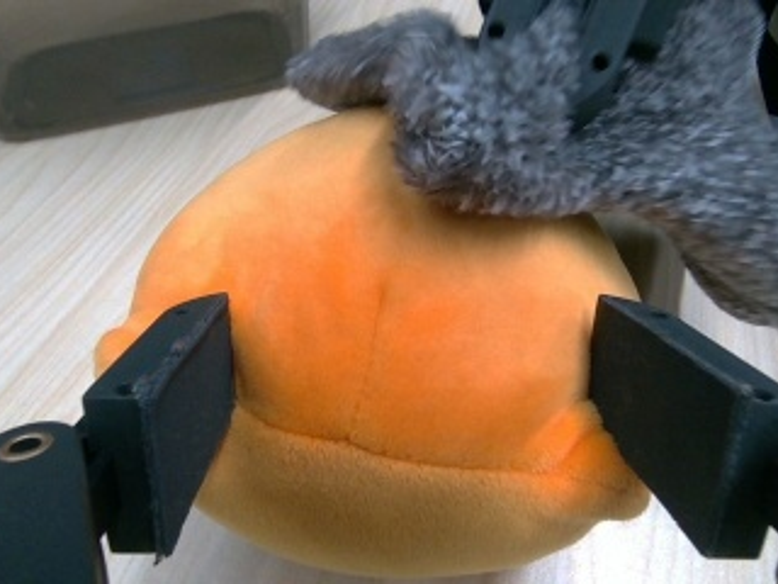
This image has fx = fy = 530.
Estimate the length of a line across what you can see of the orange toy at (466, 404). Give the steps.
Physical size ≈ 9.7 cm
Endpoints: (156, 244), (647, 498)
Apparent size = sqrt((647 - 156)^2 + (498 - 244)^2) = 553 px
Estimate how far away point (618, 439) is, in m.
0.085
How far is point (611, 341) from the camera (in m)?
0.087
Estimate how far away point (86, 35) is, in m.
0.274
